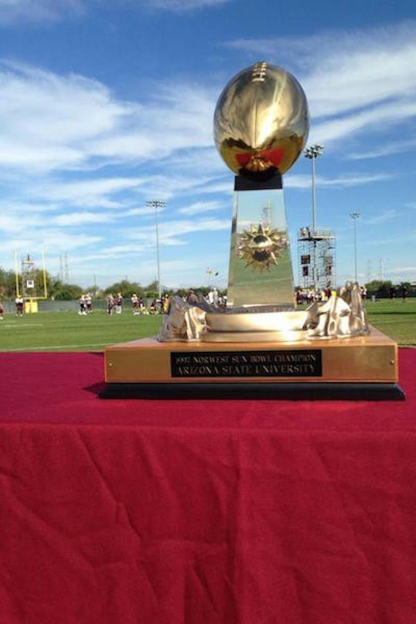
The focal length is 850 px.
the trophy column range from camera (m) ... 1.7
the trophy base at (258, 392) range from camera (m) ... 1.4
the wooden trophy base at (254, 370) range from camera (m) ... 1.4
